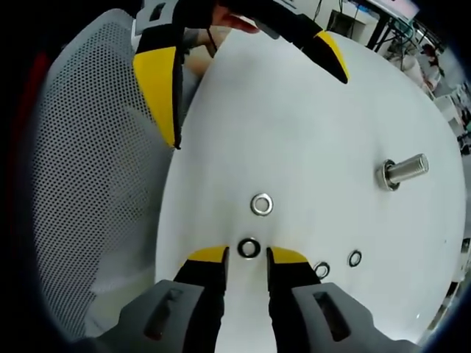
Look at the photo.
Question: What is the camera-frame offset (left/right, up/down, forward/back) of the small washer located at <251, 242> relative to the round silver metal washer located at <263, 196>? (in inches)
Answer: 0.4 inches to the left / 1.5 inches down / 0.3 inches back

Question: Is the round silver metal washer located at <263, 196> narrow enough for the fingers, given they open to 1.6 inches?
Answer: Yes

